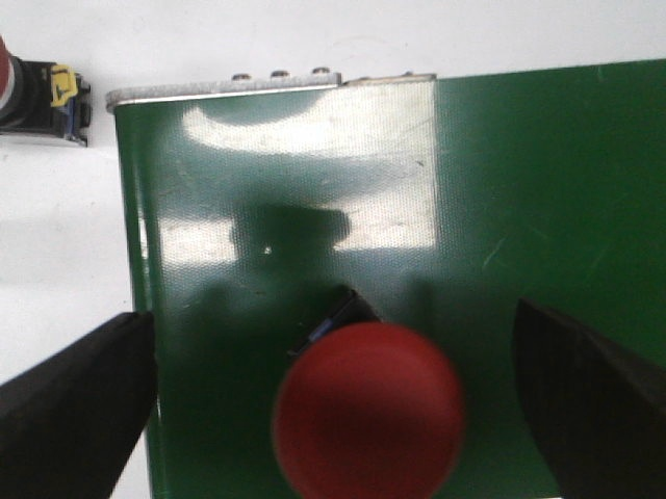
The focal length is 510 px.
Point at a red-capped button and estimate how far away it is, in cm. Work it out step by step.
Pixel: (368, 416)
Endpoints: (275, 410), (463, 410)
Span in pixels = 463 - 275 = 188 px
True span ≈ 4.4 cm
Distance from the camera = focal length * true span / span in pixels = 510 * 4.4 / 188 = 11.9 cm
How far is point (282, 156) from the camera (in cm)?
17.4
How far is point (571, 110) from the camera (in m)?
0.178
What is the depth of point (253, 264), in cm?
17.5
